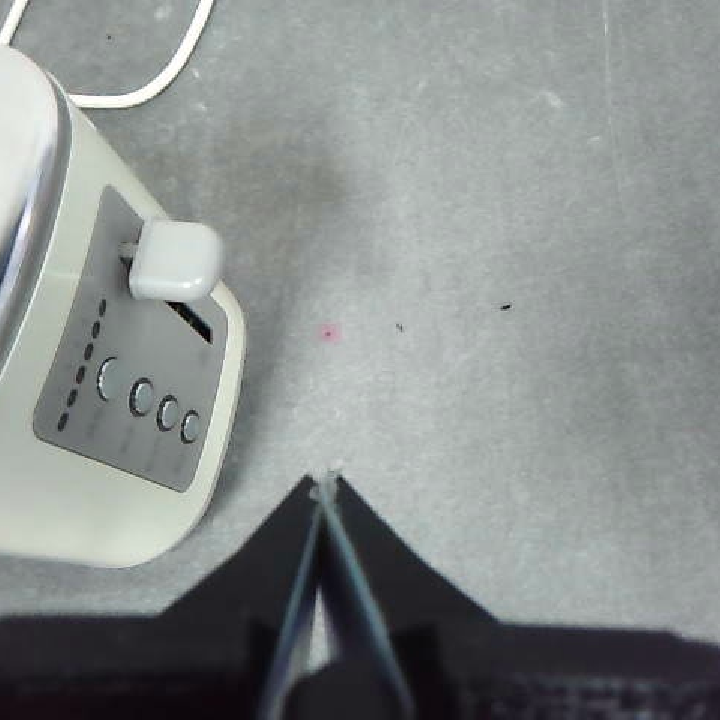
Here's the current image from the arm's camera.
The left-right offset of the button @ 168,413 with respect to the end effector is 6 centimeters to the left.
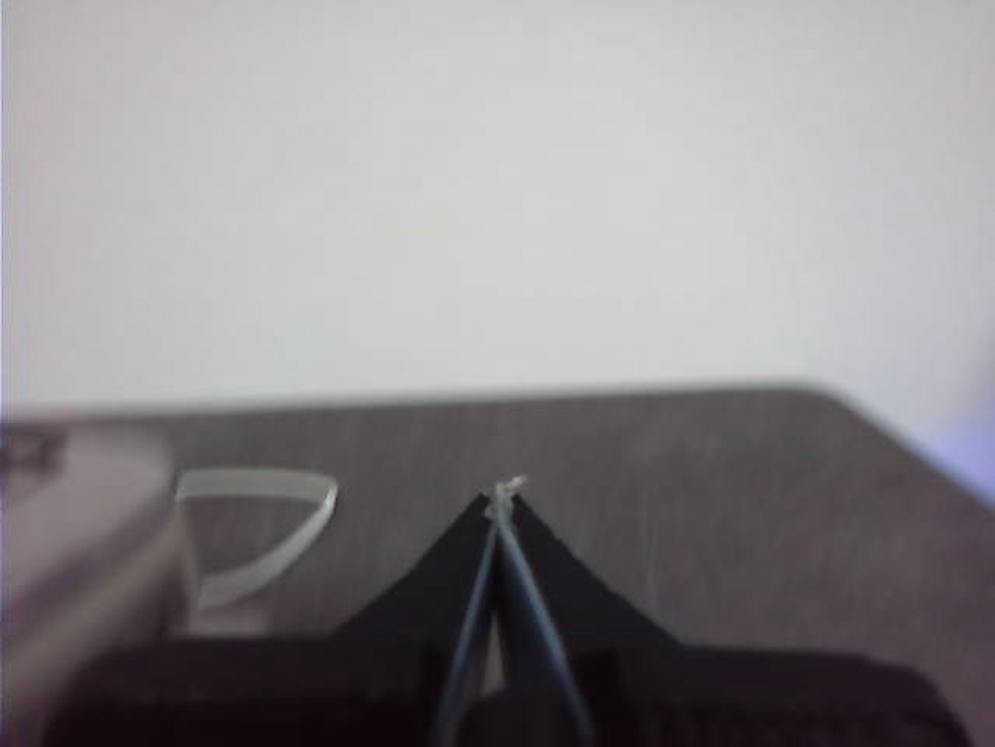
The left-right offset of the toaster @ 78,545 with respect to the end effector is 12 centimeters to the left.
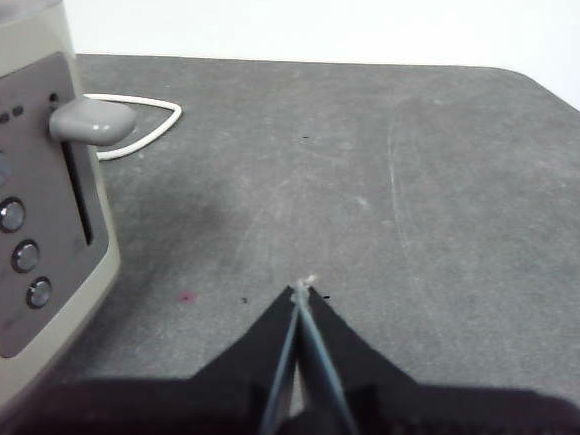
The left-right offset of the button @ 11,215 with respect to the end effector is 12 centimeters to the left.
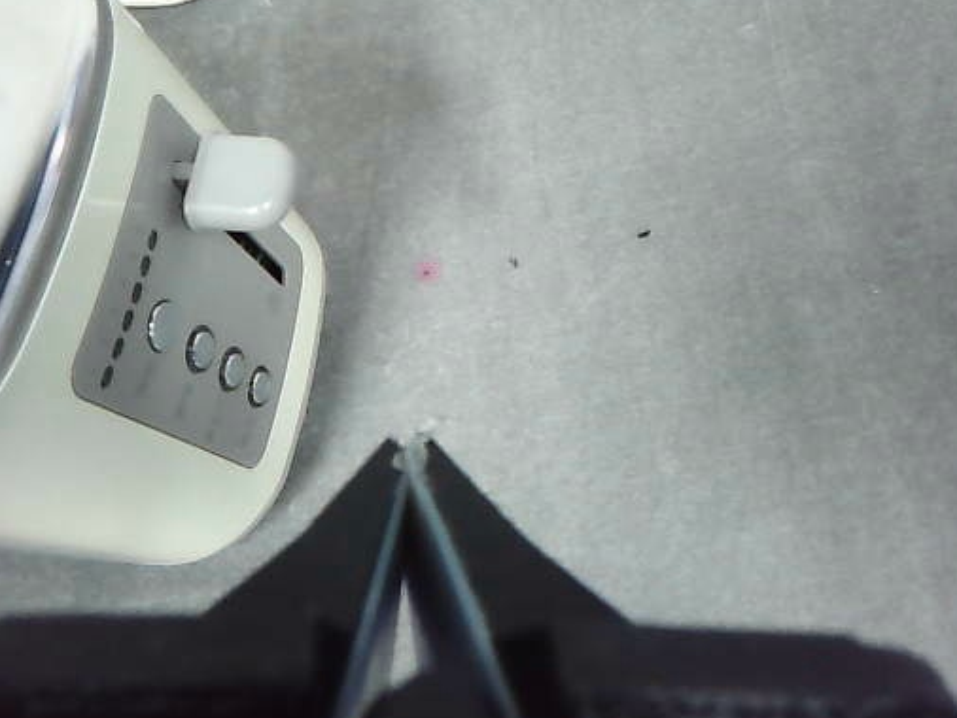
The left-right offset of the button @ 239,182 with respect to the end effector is 5 centimeters to the left.
